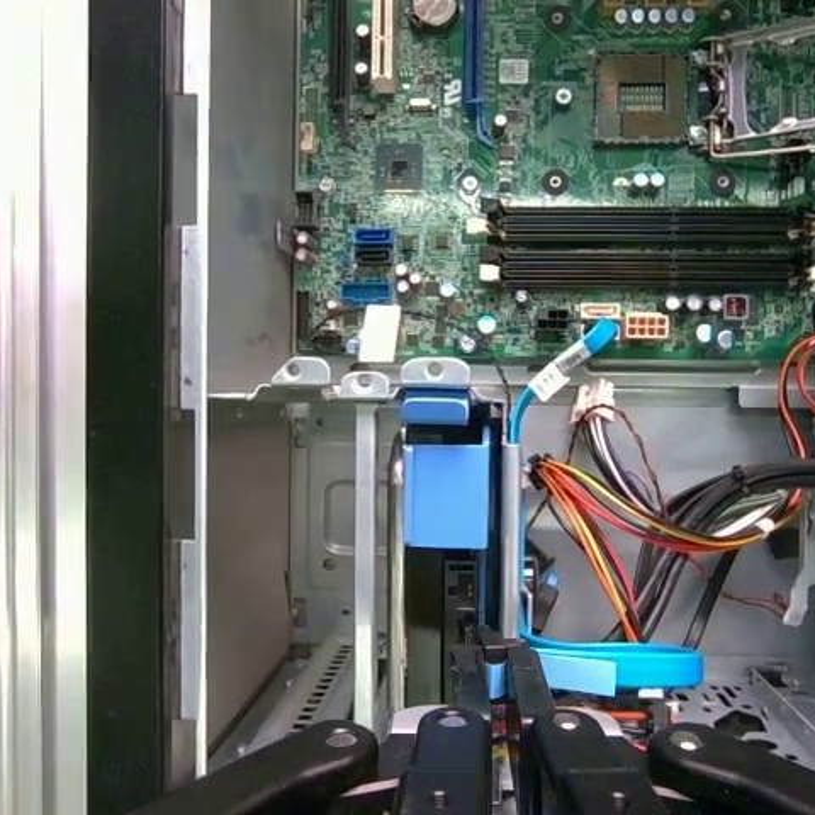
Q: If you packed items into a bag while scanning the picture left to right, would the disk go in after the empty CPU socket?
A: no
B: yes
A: A
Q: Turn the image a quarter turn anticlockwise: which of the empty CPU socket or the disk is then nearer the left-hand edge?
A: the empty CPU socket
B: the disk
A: A
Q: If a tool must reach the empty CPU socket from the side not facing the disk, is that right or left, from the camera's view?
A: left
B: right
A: B
